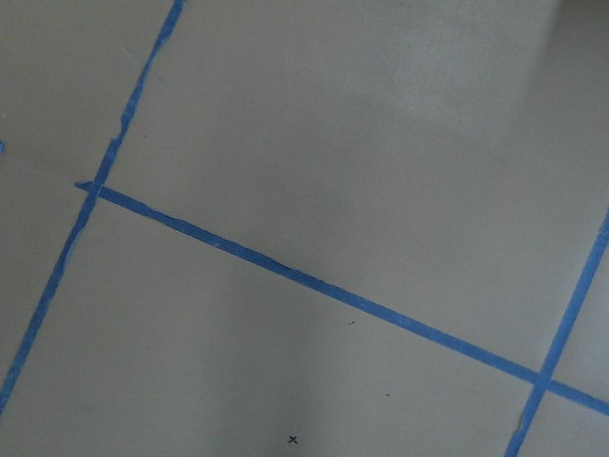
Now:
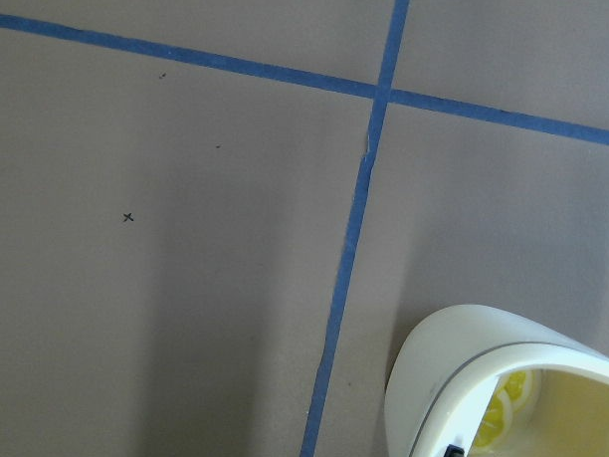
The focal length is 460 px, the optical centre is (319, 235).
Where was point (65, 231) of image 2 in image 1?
[233, 439]
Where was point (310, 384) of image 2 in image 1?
out of view
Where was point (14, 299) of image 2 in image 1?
out of view
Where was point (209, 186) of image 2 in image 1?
[372, 429]
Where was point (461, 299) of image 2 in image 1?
out of view
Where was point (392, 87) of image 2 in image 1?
[552, 377]
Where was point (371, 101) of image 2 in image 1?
[531, 385]
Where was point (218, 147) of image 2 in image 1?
[387, 396]
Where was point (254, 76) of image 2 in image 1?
[432, 341]
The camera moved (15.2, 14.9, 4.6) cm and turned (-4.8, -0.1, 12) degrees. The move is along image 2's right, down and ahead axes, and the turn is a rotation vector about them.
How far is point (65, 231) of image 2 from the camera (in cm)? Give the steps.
Match in image 1: (233, 439)
Lens distortion: small
Corrected for the turn = (233, 439) rotated by (4.8, 0.1, -12) degrees = (276, 407)
Disparity in x = 276 − 65 = 211 px
Pixels from centre = 276 − 319 = -43 px
Depth = (focal length × move right − pixels from centre × move ahead) / disparity = (460 × 15.2 − (-43) × 4.6) / 211 = (6992 − (-197.8)) / 211 = 7189.8 / 211 = 34.1 cm
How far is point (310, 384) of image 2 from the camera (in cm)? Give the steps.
Match in image 1: out of view, so can't triangulate
Depth ≈ 34.5 cm
